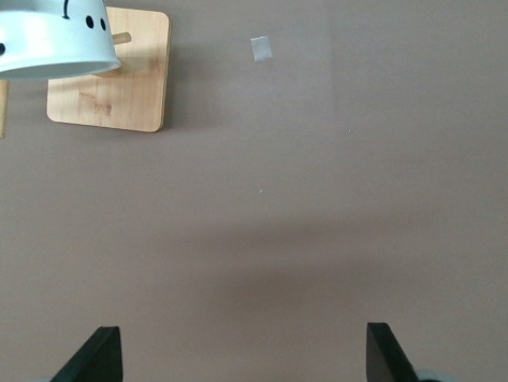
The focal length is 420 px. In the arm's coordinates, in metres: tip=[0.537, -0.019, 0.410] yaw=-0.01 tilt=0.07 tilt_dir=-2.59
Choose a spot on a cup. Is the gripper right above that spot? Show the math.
Cup: pixel (39, 9)
Going straight down, the gripper lands at: (283, 184)
Gap right in the picture ~ -0.157 m
Gap up in the picture ~ 0.163 m
Picture right, in the arm's axes = (cos(yaw), sin(yaw)) = (cos(-0.01), sin(-0.01)) = (1.000, -0.010)
Picture up, in the arm's axes = (-sin(yaw), cos(yaw)) = (0.010, 1.000)
Move = gap right * picture right + gap up * picture up = -0.157 * (1.000, -0.010) + 0.163 * (0.010, 1.000) = (-0.155, 0.165) m
Goal = tip + move = (0.537, -0.019) + (-0.155, 0.165) = (0.382, 0.146) m
Distance to move = sqrt((-0.155)**2 + 0.165**2) = 0.226 m
Lined up (within 0.02 m)? 0.226 >= 0.02, so no
